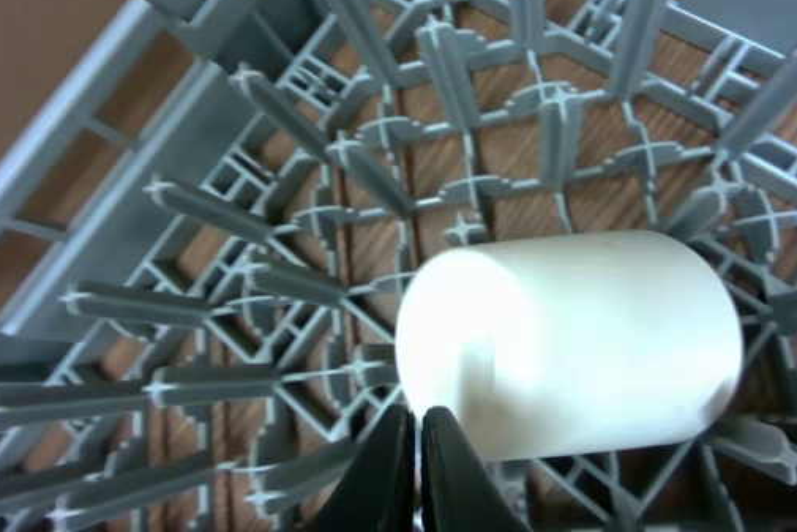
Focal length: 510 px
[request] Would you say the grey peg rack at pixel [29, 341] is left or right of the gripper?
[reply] left
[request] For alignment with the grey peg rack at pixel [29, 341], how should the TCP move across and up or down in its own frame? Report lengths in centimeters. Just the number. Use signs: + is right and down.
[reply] [-19.5, 7.8]
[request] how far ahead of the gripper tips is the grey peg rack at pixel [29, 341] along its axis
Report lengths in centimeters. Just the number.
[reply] 13.8
